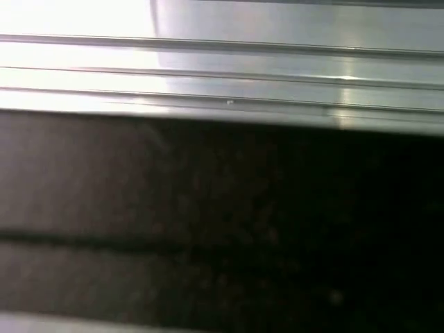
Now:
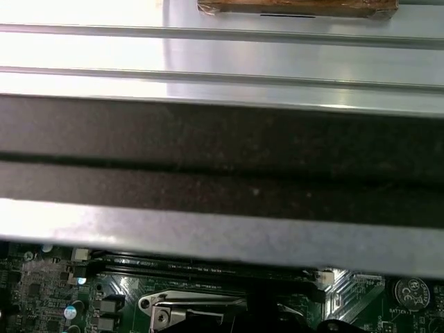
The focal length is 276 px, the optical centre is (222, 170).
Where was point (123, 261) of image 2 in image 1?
hidden
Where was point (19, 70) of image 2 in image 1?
out of view
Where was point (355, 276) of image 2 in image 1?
hidden
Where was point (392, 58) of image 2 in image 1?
[428, 22]
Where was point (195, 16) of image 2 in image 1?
out of view
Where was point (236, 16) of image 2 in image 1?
out of view
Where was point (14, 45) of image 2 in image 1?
out of view
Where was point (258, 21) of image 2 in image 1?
out of view
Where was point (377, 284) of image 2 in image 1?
hidden
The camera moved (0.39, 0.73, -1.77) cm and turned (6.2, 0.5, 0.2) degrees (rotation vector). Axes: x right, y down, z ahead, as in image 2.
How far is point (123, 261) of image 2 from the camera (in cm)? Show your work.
Match in image 1: hidden, so can't triangulate
Depth ≈ 17.9 cm
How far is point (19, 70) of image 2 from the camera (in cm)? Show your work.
Match in image 1: out of view, so can't triangulate
Depth ≈ 21.9 cm
